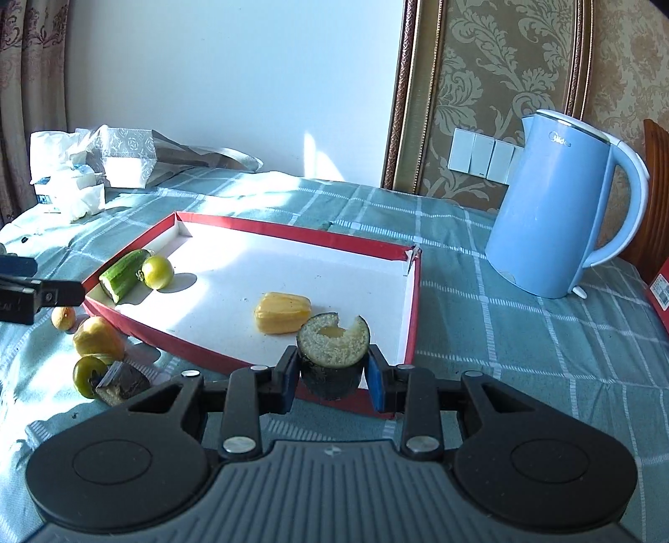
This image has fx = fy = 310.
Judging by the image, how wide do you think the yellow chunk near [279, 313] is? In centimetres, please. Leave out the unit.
4.7
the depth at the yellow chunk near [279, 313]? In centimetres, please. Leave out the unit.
25.4
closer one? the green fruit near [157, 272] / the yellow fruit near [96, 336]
yellow fruit
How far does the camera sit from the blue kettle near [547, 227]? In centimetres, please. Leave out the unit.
31.8
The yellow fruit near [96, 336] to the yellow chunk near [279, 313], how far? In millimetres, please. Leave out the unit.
158
